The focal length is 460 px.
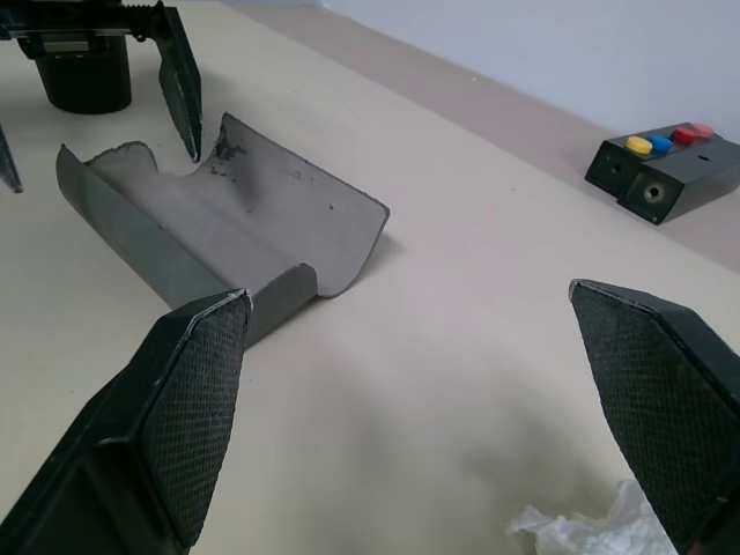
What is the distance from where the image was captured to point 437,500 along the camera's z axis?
0.547 feet

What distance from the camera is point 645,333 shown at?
7.4 cm

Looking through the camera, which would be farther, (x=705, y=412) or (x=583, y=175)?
(x=583, y=175)

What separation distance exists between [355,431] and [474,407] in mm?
54

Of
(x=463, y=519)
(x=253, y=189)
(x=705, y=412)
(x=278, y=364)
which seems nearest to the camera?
(x=705, y=412)

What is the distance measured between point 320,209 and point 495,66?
0.47 m

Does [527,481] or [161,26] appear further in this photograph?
[161,26]

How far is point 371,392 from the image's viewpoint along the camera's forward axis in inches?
7.82

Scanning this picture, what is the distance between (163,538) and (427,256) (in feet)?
0.76

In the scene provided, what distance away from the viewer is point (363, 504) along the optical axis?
0.525 feet

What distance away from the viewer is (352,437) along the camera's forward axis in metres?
0.18

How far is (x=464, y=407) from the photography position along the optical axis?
19.9 centimetres

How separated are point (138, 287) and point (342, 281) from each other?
10.3 cm

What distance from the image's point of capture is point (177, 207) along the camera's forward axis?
273mm

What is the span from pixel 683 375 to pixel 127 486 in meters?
0.08

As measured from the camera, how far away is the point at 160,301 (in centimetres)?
22.0

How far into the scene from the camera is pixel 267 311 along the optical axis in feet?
0.67

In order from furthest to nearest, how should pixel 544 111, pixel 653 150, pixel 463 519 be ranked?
1. pixel 544 111
2. pixel 653 150
3. pixel 463 519

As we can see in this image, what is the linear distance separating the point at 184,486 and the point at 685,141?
515 mm

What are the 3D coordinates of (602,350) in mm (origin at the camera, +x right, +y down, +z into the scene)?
(46, 15, 88)

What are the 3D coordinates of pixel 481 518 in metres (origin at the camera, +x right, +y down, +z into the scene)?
(0.041, 0.087, 0.163)

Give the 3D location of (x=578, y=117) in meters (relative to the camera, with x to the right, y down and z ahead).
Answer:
(0.260, -0.194, 0.558)

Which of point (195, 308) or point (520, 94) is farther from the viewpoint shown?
point (520, 94)
